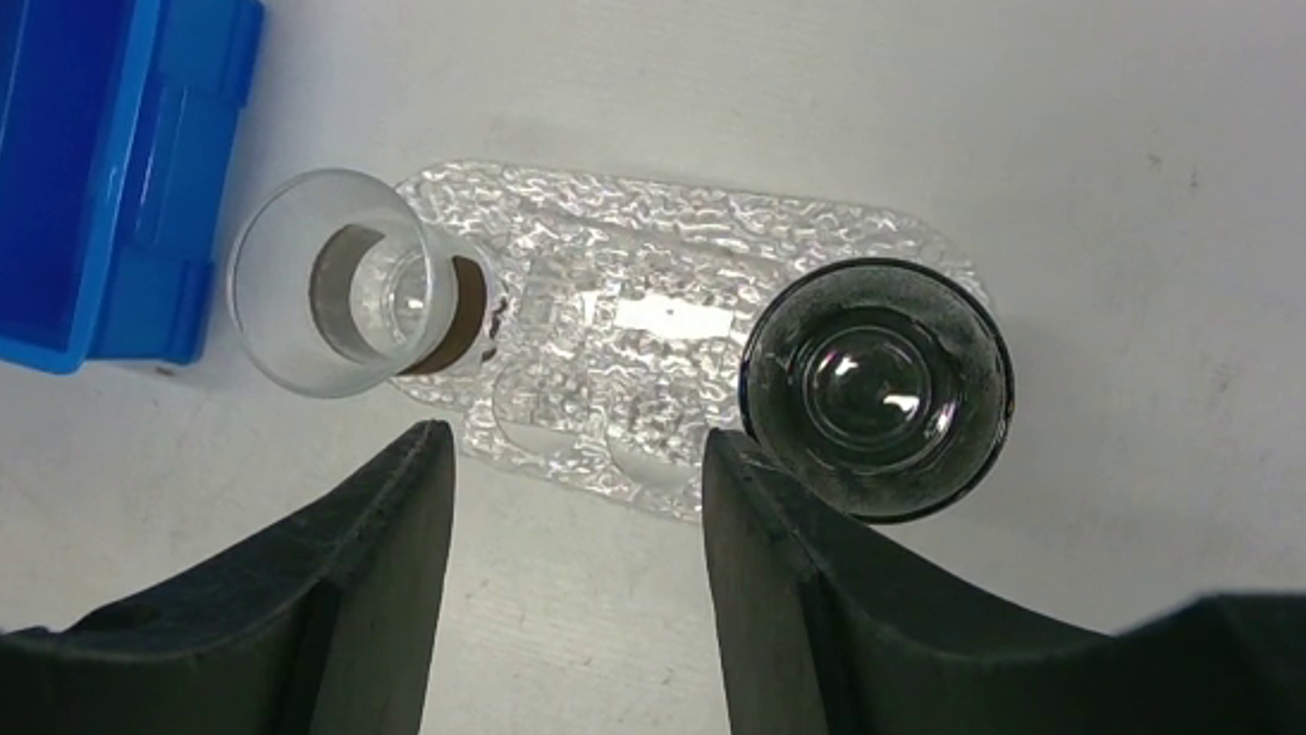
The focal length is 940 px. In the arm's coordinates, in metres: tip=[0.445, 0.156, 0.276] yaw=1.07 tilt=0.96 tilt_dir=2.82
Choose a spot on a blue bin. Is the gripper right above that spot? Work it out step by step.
Blue bin: at (41, 72)
Where the gripper would land: (736, 417)
Gap right in the image ≈ -0.329 m
Gap up in the image ≈ 0.165 m
Image right, in the arm's axes = (cos(yaw), sin(yaw)) = (cos(1.07), sin(1.07)) = (0.480, 0.877)
Image up, in the arm's axes = (-sin(yaw), cos(yaw)) = (-0.877, 0.480)
Move = gap right × image right + gap up × image up = -0.329 × (0.480, 0.877) + 0.165 × (-0.877, 0.480) = (-0.303, -0.209) m
Goal = tip + move = (0.445, 0.156) + (-0.303, -0.209) = (0.142, -0.053) m
Distance to move = √((-0.303)² + (-0.209)²) = 0.368 m
Lined up (within 0.02 m)? 0.368 ≥ 0.02, so no
